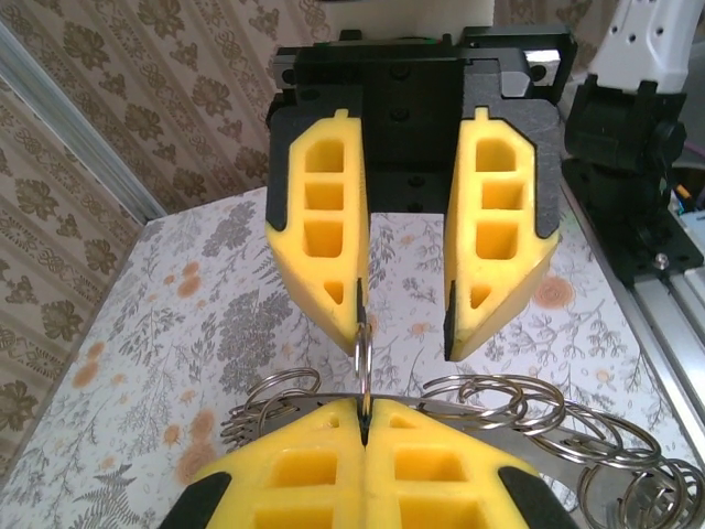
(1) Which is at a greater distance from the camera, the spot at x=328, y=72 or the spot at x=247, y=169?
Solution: The spot at x=247, y=169
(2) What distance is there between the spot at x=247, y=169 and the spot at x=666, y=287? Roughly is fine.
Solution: 681 mm
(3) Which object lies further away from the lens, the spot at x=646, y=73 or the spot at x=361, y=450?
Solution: The spot at x=646, y=73
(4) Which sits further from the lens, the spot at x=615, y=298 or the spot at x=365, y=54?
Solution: The spot at x=615, y=298
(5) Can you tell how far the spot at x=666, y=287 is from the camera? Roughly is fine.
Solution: 397 mm
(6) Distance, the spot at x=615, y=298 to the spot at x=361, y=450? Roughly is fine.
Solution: 413 mm
